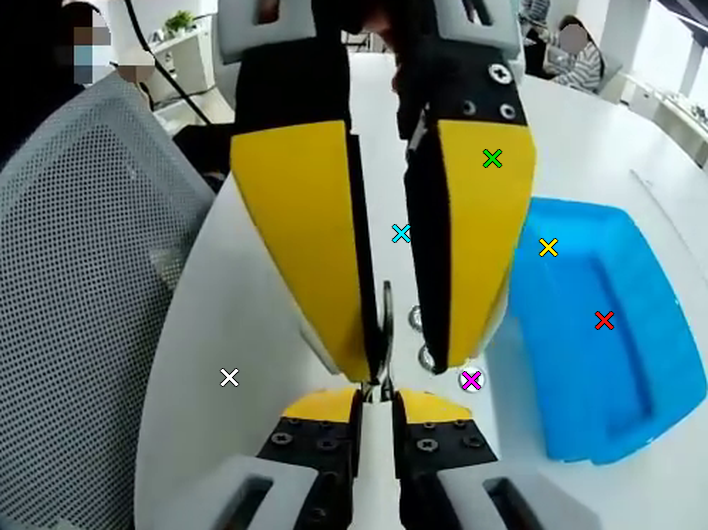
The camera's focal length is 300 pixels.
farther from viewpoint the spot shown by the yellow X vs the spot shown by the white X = spot shown by the yellow X
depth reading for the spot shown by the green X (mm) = 48
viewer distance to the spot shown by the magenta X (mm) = 154
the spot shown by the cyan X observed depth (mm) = 225
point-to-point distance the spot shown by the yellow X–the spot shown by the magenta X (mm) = 124
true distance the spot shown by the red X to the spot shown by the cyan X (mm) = 176
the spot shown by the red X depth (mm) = 166
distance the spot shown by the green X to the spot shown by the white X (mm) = 171
